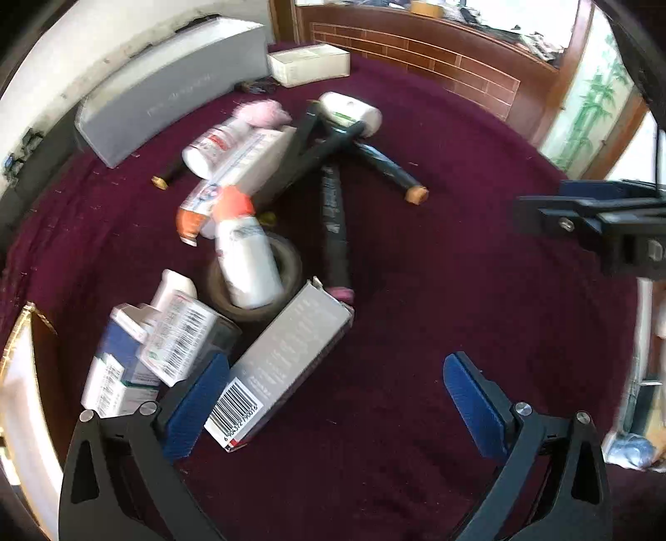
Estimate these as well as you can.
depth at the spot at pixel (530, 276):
132 mm.
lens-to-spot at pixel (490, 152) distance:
182 mm.
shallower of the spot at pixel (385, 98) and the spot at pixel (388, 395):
The spot at pixel (388, 395).
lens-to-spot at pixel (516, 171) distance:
173 mm.
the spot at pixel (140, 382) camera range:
101 mm.
